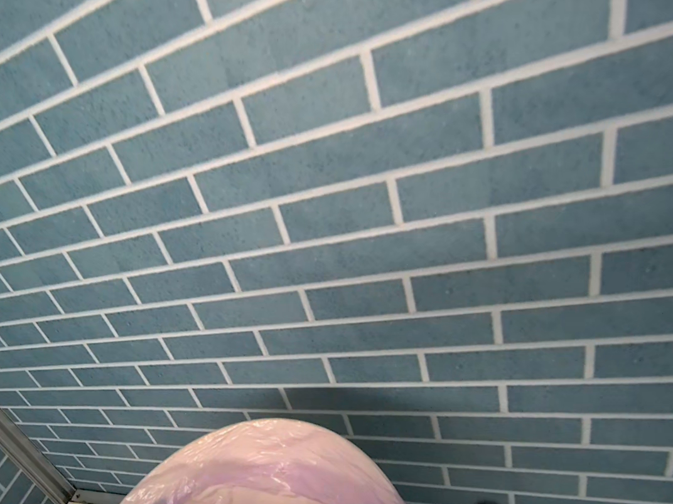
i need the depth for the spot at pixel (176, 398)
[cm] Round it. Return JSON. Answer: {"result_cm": 52}
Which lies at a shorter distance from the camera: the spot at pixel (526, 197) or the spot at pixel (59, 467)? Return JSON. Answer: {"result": "spot at pixel (526, 197)"}
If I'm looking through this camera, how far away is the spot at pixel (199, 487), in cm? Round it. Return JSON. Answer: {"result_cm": 35}
